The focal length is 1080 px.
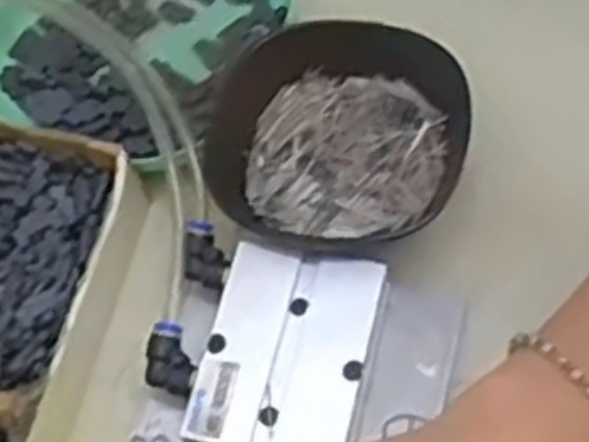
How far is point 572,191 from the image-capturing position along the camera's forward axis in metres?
0.582

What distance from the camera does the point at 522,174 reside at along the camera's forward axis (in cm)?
58.8

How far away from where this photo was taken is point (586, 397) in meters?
0.348

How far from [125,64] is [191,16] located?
9.1 centimetres

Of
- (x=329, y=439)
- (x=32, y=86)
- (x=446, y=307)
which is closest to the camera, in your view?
(x=329, y=439)

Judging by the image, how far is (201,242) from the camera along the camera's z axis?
1.471ft

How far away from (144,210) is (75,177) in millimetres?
35

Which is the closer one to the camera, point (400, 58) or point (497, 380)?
point (497, 380)

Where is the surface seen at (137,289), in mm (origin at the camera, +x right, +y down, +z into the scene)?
(-67, 29, 472)

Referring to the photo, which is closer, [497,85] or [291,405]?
[291,405]

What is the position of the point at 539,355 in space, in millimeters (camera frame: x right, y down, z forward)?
(81, 44, 359)

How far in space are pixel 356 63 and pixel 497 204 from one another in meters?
0.161

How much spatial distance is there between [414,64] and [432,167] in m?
0.047

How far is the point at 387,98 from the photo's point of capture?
0.475m

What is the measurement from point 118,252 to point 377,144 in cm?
12.6

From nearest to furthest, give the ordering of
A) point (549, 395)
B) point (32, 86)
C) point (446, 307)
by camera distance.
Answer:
point (549, 395), point (446, 307), point (32, 86)

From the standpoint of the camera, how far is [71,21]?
477 mm

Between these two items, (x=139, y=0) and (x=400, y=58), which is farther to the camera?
(x=139, y=0)

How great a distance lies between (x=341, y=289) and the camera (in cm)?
42.5

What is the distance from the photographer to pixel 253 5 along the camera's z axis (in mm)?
533

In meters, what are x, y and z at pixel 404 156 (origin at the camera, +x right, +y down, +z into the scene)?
(0.046, -0.028, 0.456)

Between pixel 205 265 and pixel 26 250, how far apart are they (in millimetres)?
75

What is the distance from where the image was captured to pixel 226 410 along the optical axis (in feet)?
1.344
